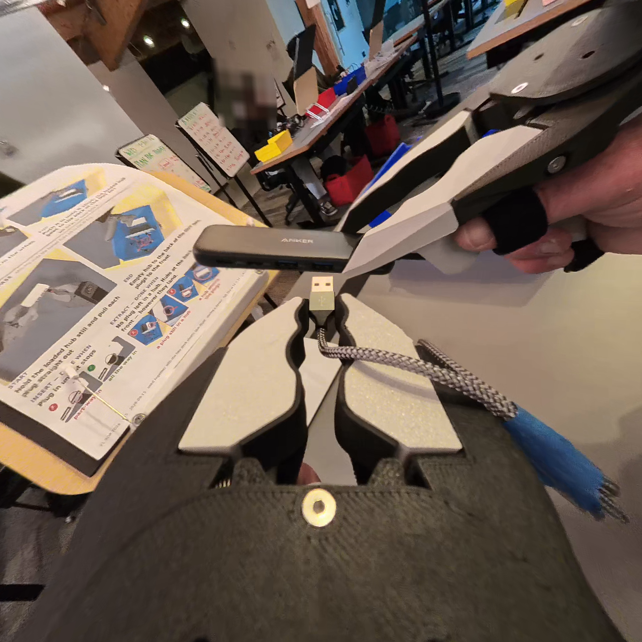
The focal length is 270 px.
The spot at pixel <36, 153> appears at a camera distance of 3.027 metres.
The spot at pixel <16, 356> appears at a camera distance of 0.249 metres.
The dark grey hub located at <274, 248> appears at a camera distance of 0.158 metres.
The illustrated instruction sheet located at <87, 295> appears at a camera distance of 0.282 metres.
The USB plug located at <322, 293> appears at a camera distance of 0.140 metres.
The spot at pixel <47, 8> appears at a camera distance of 3.829 metres.
